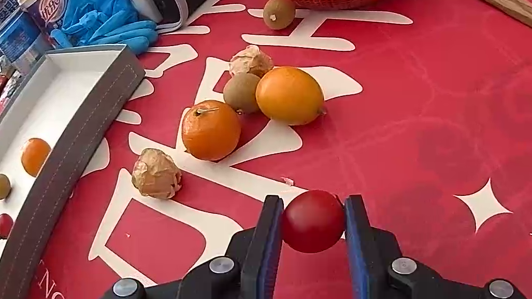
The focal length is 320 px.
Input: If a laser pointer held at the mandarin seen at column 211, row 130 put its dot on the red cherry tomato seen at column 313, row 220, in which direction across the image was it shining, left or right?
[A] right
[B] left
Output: A
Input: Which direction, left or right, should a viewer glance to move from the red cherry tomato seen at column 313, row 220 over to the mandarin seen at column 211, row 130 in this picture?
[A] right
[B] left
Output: B
